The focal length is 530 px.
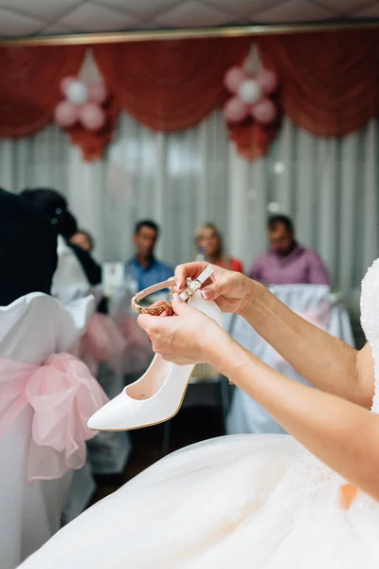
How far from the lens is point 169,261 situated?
188 inches

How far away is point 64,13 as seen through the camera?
4.17 meters

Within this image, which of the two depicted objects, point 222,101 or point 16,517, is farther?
point 222,101

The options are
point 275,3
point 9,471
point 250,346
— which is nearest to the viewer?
point 9,471

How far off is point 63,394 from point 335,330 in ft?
5.04

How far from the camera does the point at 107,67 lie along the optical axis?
4574mm

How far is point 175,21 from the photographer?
14.0 feet

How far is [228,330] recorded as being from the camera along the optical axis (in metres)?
2.43

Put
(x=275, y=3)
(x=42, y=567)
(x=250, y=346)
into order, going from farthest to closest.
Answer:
1. (x=275, y=3)
2. (x=250, y=346)
3. (x=42, y=567)

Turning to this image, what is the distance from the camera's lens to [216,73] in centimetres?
448

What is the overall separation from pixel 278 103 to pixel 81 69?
1.77 m

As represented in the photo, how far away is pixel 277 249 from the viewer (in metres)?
4.08

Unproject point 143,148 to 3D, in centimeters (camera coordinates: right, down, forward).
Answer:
(-42, -124, 480)

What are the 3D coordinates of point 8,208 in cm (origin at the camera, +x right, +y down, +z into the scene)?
(-42, -18, 121)

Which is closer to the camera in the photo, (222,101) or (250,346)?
(250,346)

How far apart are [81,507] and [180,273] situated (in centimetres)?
120

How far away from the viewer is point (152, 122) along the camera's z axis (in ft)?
15.1

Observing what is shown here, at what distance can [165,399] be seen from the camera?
0.99 meters

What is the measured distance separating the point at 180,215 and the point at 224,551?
4.19m

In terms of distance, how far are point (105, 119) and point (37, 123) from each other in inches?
25.7

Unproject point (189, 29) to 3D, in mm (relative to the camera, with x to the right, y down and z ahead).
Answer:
(4, -2122, 4391)

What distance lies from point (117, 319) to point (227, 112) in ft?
8.12

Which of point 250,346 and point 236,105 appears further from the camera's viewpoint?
point 236,105
